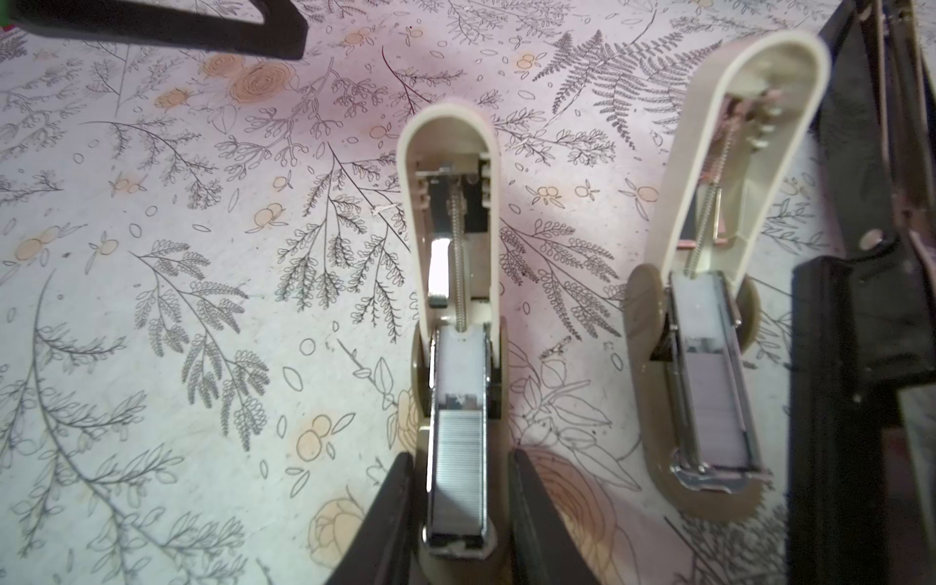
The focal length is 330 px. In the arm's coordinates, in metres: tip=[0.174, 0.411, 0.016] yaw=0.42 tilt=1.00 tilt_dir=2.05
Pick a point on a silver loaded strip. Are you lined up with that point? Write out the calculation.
Silver loaded strip: pixel (458, 471)
Where the gripper would land, going straight down: (458, 471)
Error right in the picture ≈ 0.002 m
Error up in the picture ≈ -0.001 m
Picture right, in the arm's axes = (cos(yaw), sin(yaw)) = (cos(0.42), sin(0.42)) = (0.913, 0.408)
Picture up, in the arm's axes = (-sin(yaw), cos(yaw)) = (-0.408, 0.913)
Move = error right * picture right + error up * picture up = 0.002 * (0.913, 0.408) + (-0.001) * (-0.408, 0.913) = (0.002, 0.000) m
Target = tip + move = (0.174, 0.411) + (0.002, 0.000) = (0.176, 0.411) m
Distance to move = sqrt(0.002^2 + 0.000^2) = 0.002 m
Lined up (within 0.02 m)? 0.002 < 0.02, so yes
